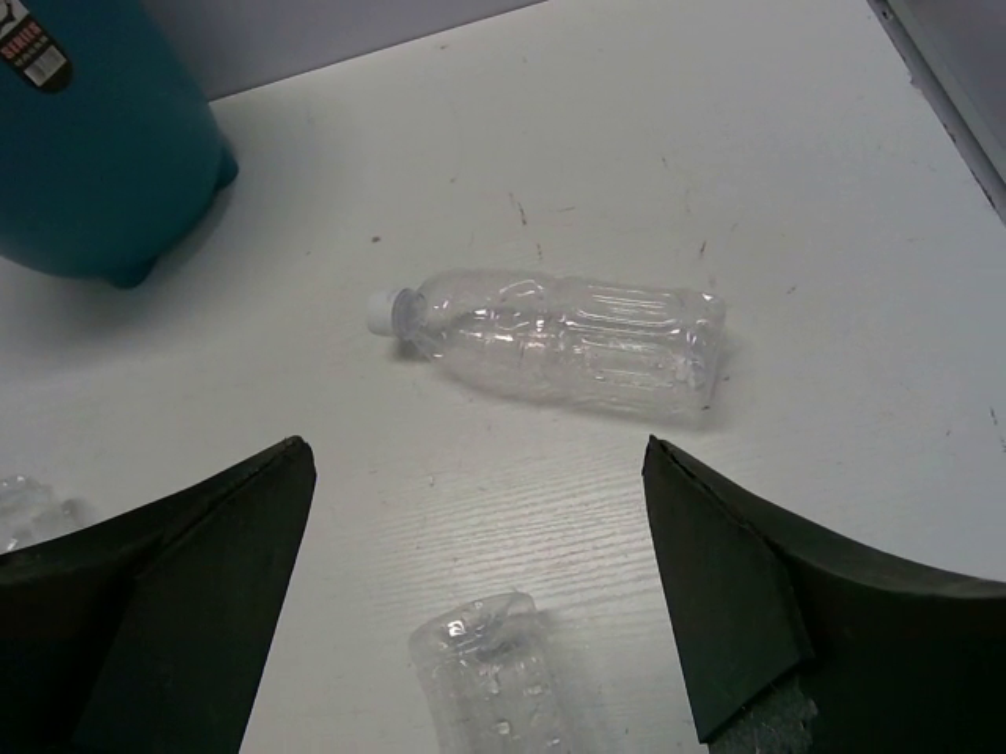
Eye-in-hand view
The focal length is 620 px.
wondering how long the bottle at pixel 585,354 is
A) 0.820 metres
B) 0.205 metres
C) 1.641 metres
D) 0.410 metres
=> B
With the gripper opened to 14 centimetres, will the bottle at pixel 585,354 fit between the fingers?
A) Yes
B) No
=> A
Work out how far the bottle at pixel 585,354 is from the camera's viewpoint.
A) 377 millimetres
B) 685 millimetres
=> A
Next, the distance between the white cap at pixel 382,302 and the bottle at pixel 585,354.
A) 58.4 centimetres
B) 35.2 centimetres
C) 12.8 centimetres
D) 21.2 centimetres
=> C
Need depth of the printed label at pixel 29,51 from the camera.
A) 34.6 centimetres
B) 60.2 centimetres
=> A
